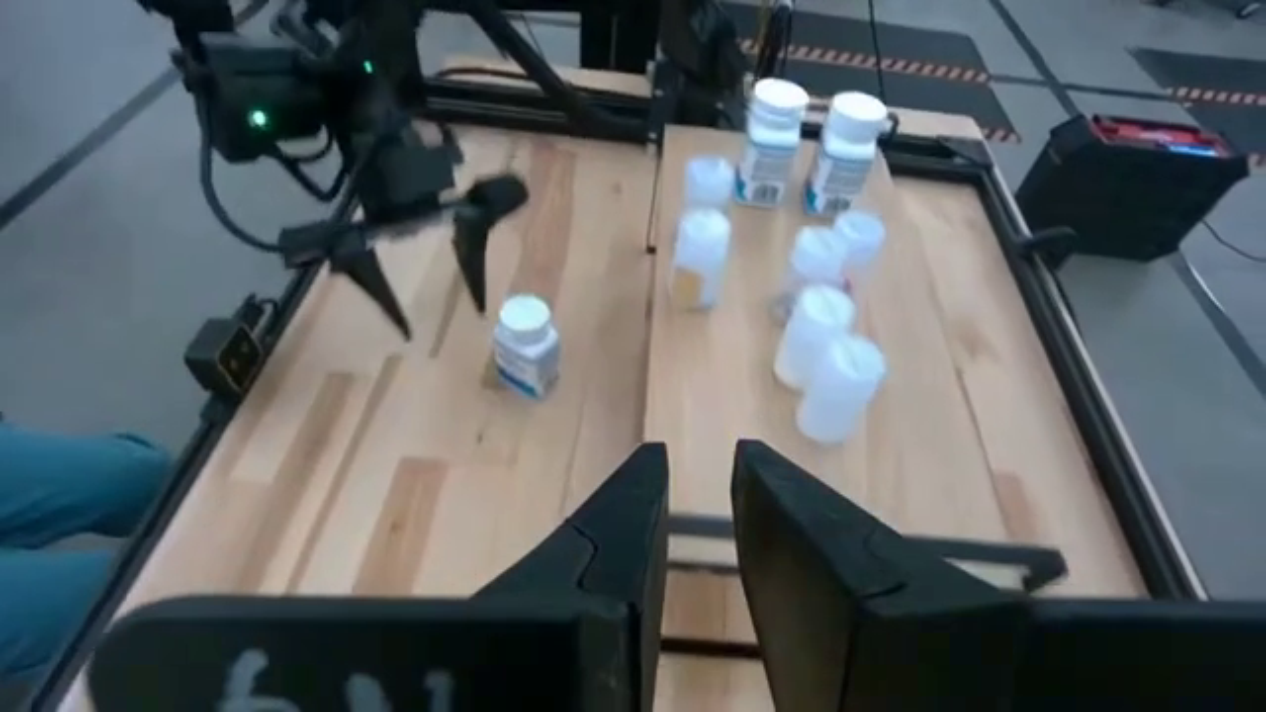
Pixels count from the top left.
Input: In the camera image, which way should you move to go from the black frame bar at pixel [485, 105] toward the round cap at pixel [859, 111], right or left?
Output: Right
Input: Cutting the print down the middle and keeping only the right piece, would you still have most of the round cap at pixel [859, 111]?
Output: Yes
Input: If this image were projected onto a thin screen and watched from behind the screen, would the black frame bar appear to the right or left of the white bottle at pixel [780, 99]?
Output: Right
